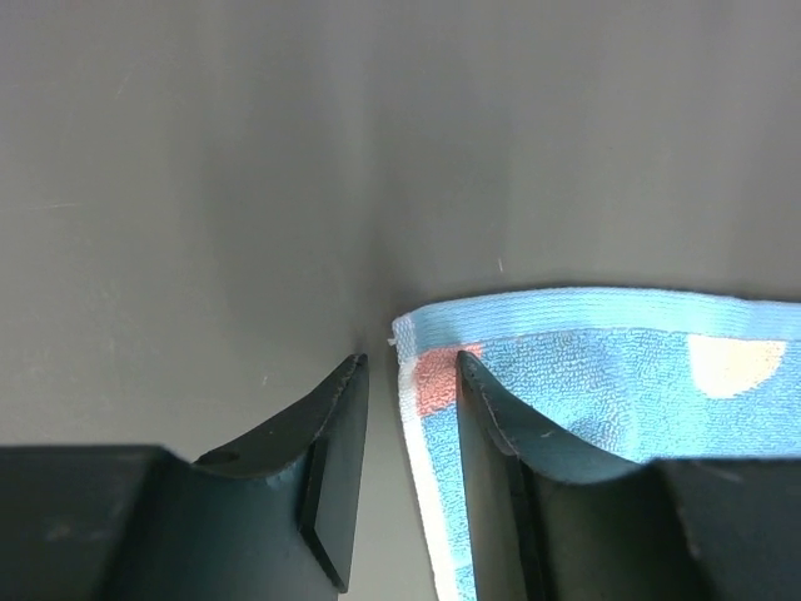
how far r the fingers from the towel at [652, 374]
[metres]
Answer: Roughly 0.086 m.
